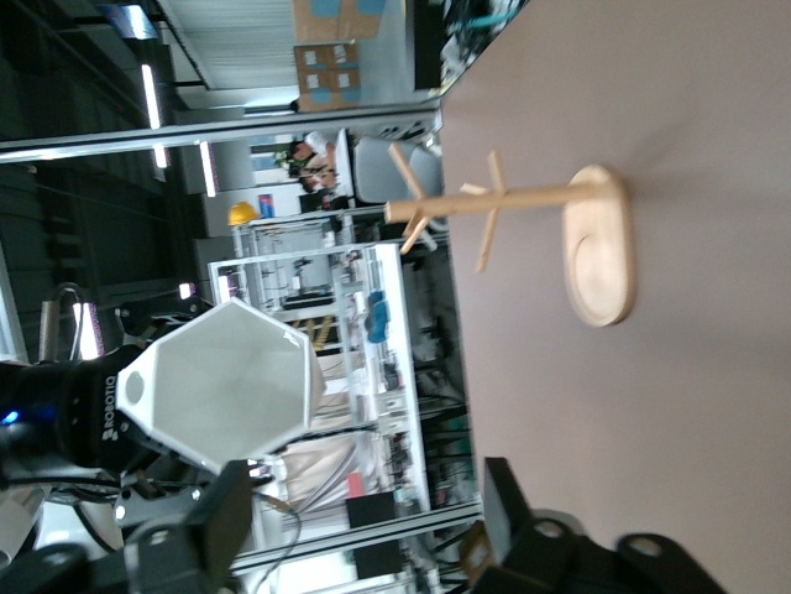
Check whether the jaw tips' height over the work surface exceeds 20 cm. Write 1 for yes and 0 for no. 1.
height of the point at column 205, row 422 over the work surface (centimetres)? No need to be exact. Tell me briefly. It's 45 cm up.
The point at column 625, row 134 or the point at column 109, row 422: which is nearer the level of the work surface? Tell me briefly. It's the point at column 625, row 134.
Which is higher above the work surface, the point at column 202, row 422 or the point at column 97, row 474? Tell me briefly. It's the point at column 97, row 474.
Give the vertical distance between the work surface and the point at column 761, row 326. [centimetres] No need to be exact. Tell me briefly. Its height is 0 cm.
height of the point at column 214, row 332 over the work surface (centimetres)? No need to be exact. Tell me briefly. Its height is 44 cm.
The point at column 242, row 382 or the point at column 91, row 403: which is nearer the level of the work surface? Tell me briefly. The point at column 242, row 382 is lower.
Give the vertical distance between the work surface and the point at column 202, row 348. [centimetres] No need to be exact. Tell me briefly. Its height is 45 cm.
